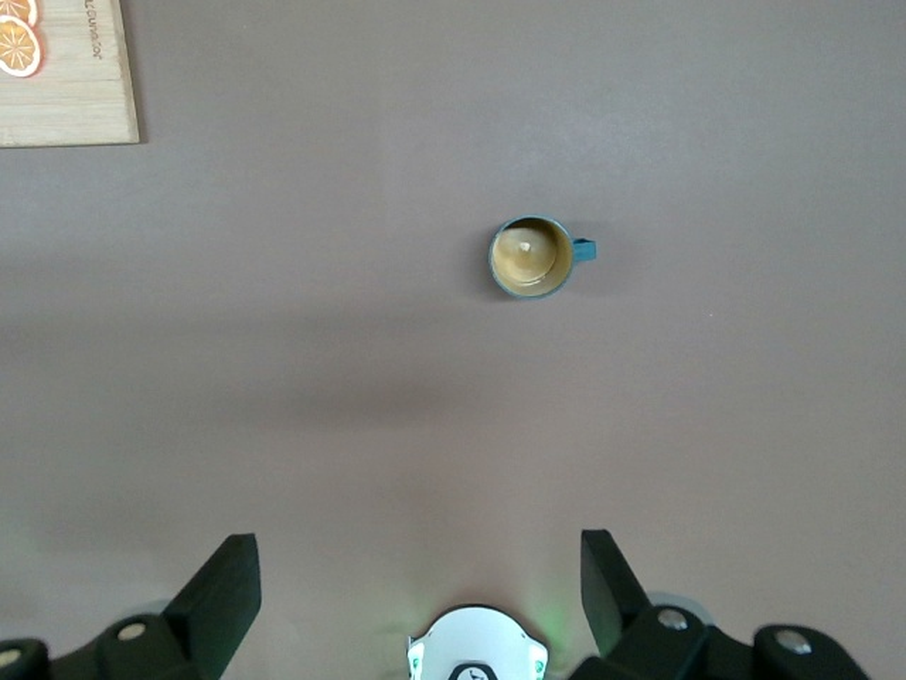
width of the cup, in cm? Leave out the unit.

9.3

